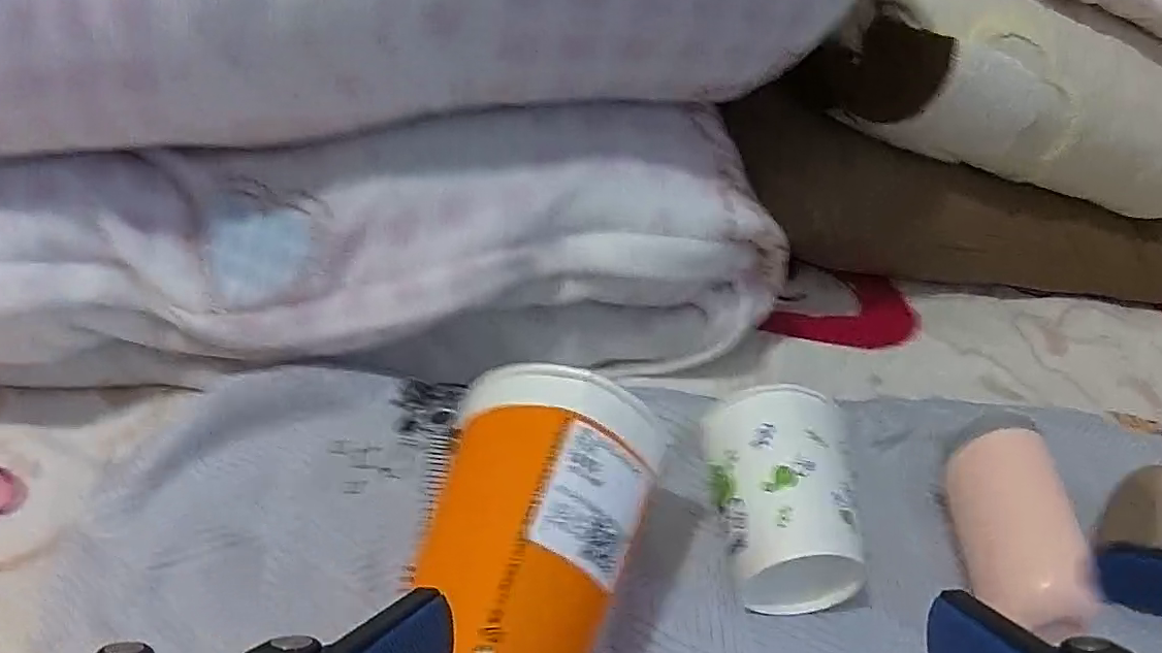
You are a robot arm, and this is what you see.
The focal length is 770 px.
- Would the NumPy slice img[:, :img.shape[1] // 2] include the white paper cup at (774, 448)?
[A] yes
[B] no
- [B]
- Reading the photo right to left like a line of Arabic text, do you come to the white paper cup after or before the photo's centre?
[A] before
[B] after
- [A]
